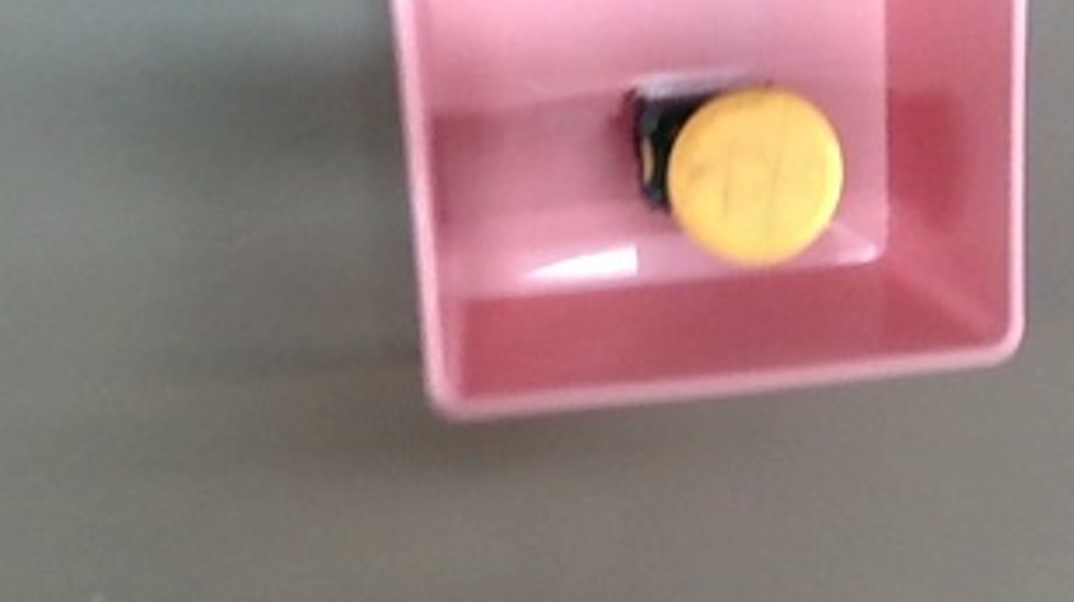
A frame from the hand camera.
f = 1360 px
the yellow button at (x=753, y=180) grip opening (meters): 0.039
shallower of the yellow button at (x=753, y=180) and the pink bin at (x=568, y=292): yellow button
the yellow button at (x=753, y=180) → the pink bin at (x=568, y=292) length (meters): 0.097
